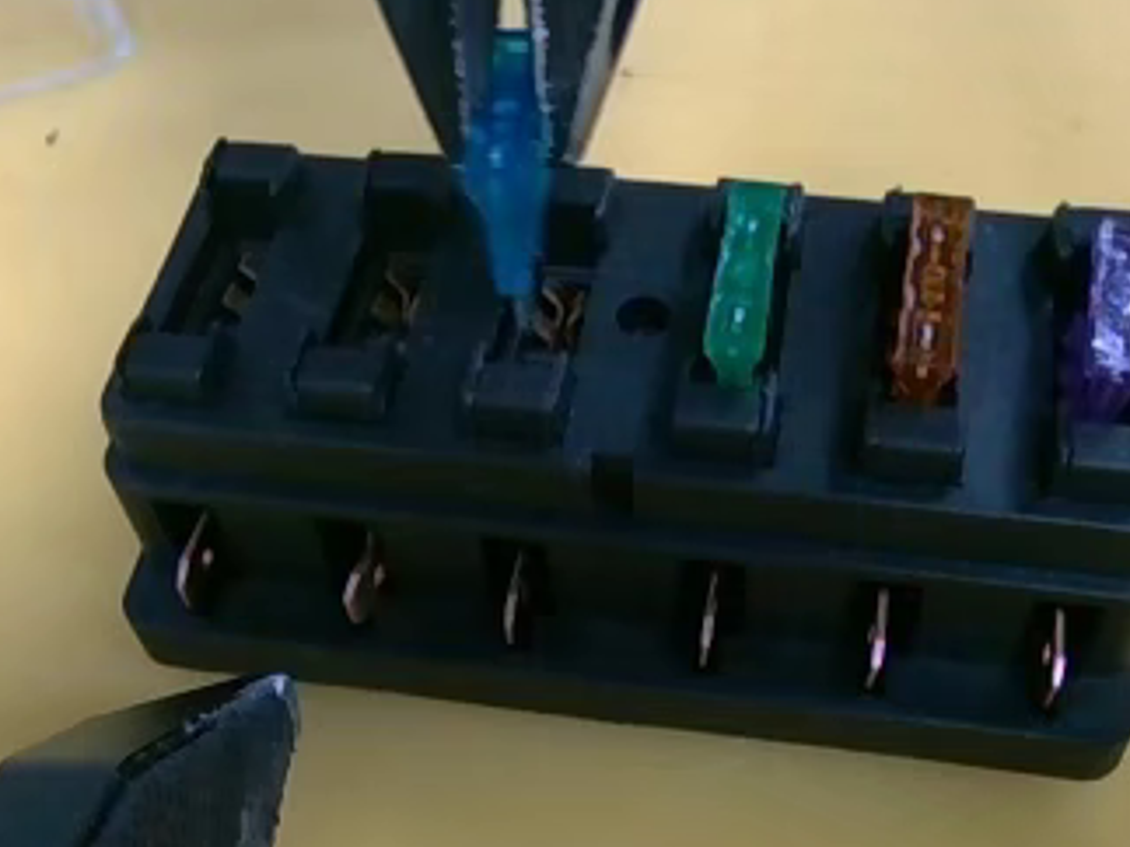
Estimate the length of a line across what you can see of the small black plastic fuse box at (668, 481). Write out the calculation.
Physical span: about 5.0 cm
Edges: (639, 719), (705, 191)
Apparent span = sqrt((705 - 639)^2 + (719 - 191)^2) = 532 px
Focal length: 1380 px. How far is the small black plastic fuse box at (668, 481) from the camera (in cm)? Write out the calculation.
Depth = focal length * physical span / apparent span = 1380 * 5.0 / 532 = 13.0 cm
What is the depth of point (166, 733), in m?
0.081
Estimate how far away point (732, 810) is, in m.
0.129
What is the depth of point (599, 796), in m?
0.130
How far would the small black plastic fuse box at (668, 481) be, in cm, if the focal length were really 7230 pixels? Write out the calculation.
Depth = focal length * physical span / apparent span = 7230 * 5.0 / 532 = 68.0 cm
